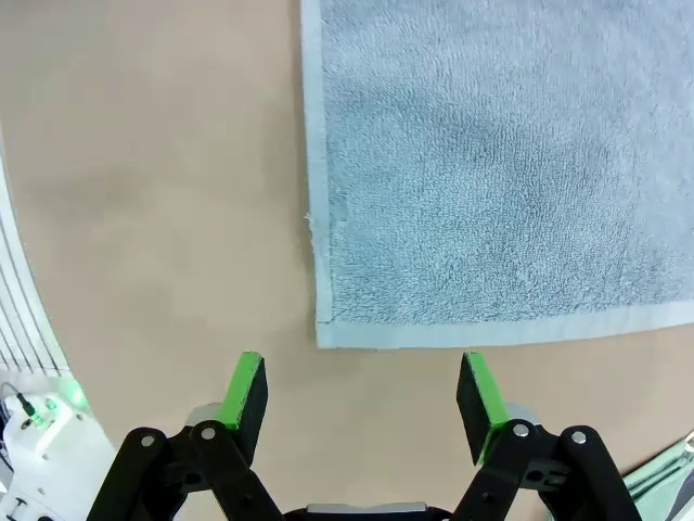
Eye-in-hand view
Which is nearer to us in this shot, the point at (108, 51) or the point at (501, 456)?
The point at (501, 456).
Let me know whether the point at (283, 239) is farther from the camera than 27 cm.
No.
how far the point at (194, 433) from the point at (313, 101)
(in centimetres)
Roughly 12.6 cm.
